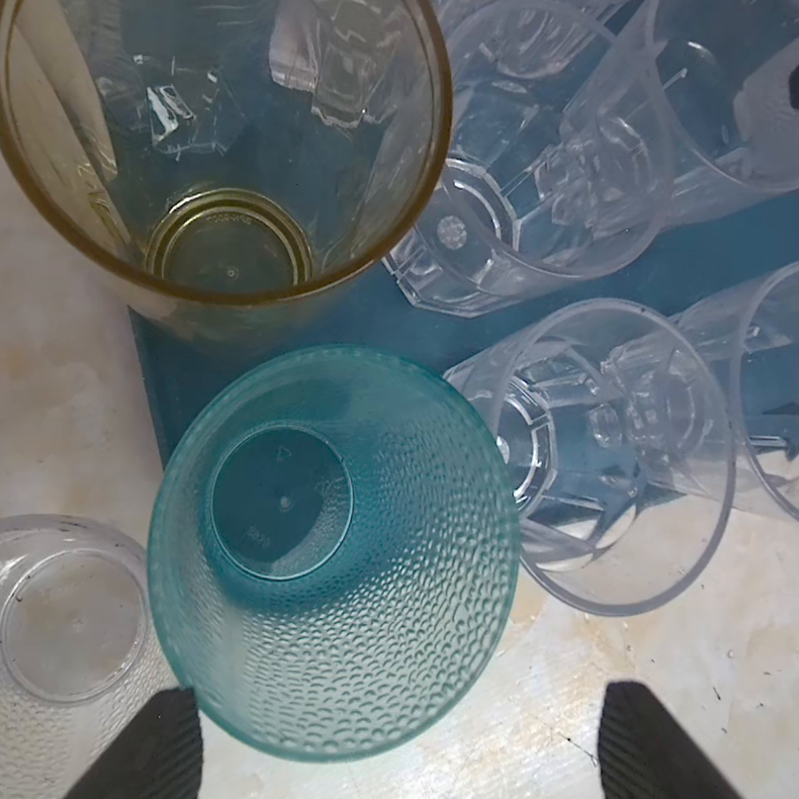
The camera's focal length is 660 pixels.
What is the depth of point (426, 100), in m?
0.133
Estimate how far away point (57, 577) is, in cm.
22.1
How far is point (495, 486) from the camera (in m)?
0.151
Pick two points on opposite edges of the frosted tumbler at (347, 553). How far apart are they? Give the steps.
Physical size ≈ 7.8 cm
Endpoints: (148, 553), (517, 553)
Apparent size = 517 - 148 = 369 px
